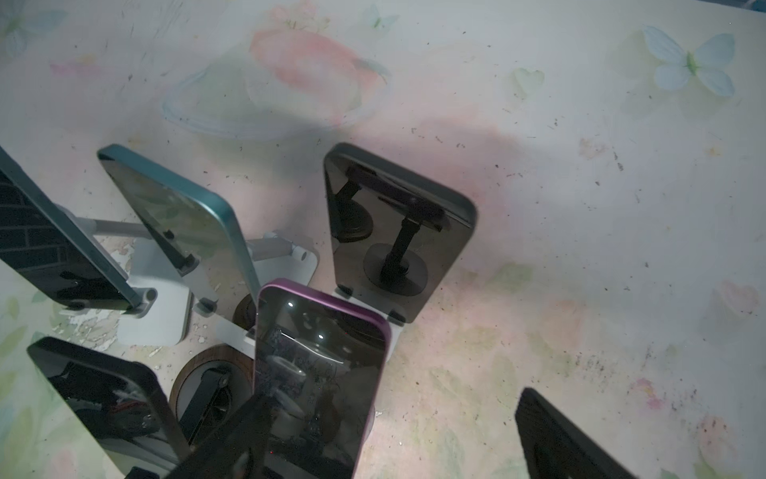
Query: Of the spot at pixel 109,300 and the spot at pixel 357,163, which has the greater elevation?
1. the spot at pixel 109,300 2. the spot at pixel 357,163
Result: 2
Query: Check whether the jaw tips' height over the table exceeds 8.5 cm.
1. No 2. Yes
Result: 2
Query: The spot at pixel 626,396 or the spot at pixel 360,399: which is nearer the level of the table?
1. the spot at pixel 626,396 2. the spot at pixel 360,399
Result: 1
